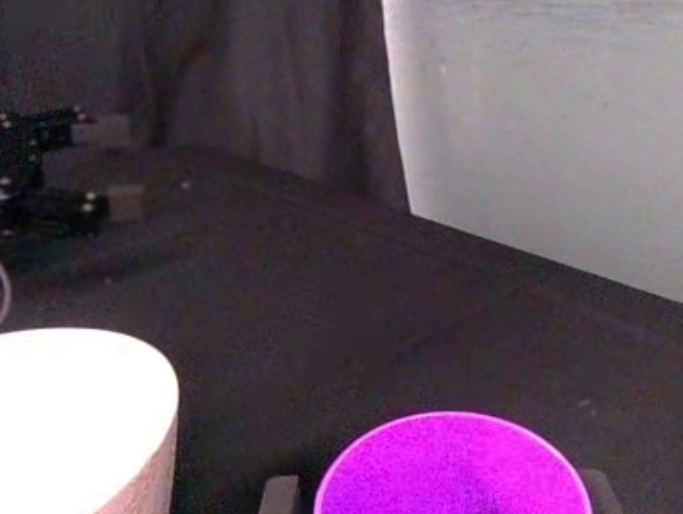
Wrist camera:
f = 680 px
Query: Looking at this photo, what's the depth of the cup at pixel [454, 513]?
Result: 6.7 in
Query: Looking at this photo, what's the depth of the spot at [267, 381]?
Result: 14.4 in
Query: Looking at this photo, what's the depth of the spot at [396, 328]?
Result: 15.7 in
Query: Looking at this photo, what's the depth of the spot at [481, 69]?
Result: 32.7 in
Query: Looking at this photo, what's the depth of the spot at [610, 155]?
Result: 28.4 in
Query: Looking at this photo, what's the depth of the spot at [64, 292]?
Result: 19.4 in
